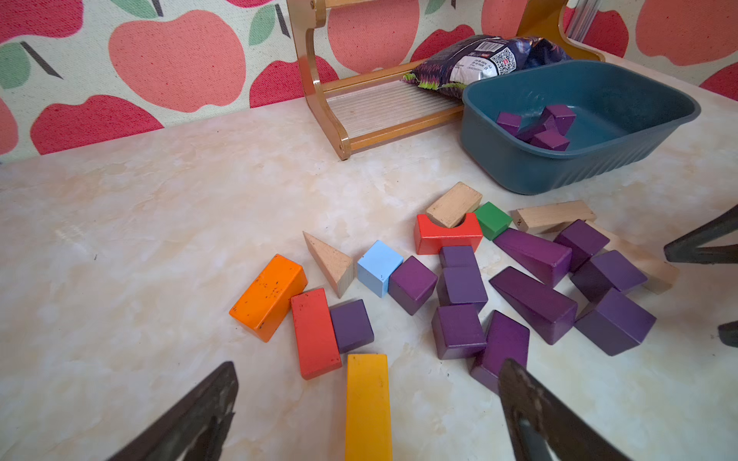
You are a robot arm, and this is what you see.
Depth reading at the surface at (624, 197)? (Unit: inches)
Answer: The surface at (624, 197) sits about 11.7 in away.
Depth reading at the surface at (545, 328)? (Unit: inches)
Answer: The surface at (545, 328) sits about 7.9 in away.
Depth reading at the surface at (572, 226)? (Unit: inches)
Answer: The surface at (572, 226) sits about 9.4 in away.
Depth reading at the surface at (574, 95)? (Unit: inches)
Answer: The surface at (574, 95) sits about 14.9 in away.
Depth reading at the surface at (432, 70)? (Unit: inches)
Answer: The surface at (432, 70) sits about 17.0 in away.
Depth reading at the surface at (601, 300)? (Unit: inches)
Answer: The surface at (601, 300) sits about 7.7 in away.
How much is the distance from the surface at (432, 70) to the surface at (601, 300)? (Unit: inches)
Answer: About 15.2 in, straight-line.
